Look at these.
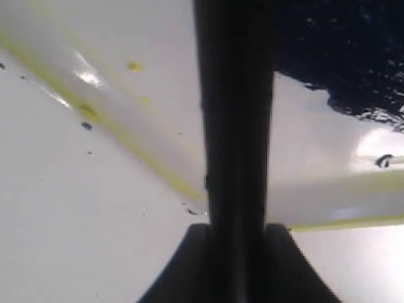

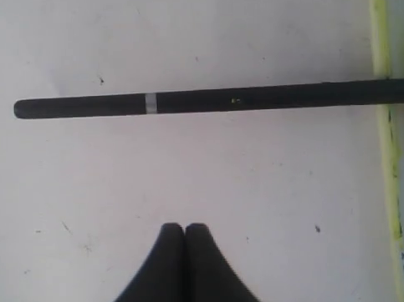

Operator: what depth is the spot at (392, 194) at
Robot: around 23.3 cm
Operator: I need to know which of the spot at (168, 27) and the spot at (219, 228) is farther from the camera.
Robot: the spot at (219, 228)
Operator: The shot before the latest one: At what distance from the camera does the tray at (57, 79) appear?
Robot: around 16.4 cm
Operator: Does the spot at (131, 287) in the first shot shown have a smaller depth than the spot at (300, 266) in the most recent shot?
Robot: no
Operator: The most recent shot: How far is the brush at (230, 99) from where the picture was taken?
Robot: around 18.5 cm
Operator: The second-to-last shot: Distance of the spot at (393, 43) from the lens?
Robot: around 12.5 cm
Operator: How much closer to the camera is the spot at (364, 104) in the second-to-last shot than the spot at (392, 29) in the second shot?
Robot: 6.1 cm
